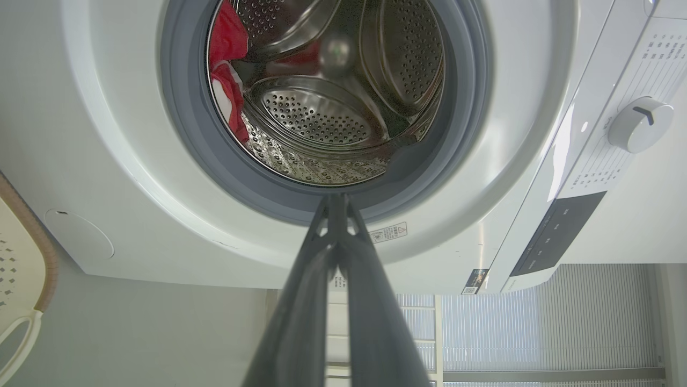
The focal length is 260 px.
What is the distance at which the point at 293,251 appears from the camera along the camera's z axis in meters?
0.359
